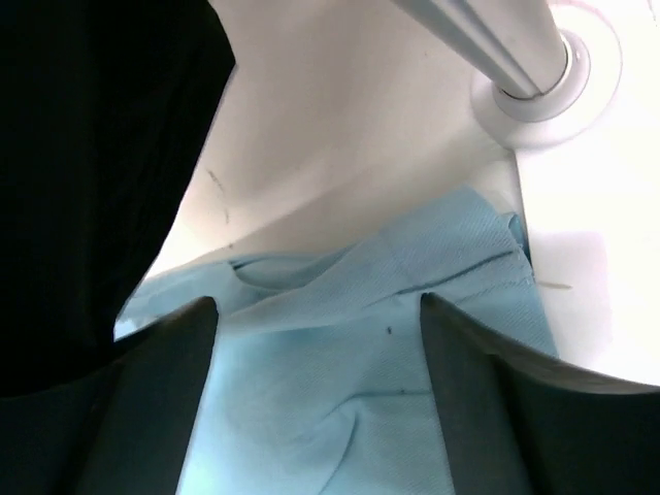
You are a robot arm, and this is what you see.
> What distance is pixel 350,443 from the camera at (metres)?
0.234
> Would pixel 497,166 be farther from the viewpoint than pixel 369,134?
no
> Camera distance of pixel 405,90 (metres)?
0.221
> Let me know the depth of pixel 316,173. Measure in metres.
0.258
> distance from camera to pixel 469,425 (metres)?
0.097
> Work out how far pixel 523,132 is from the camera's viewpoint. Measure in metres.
0.173
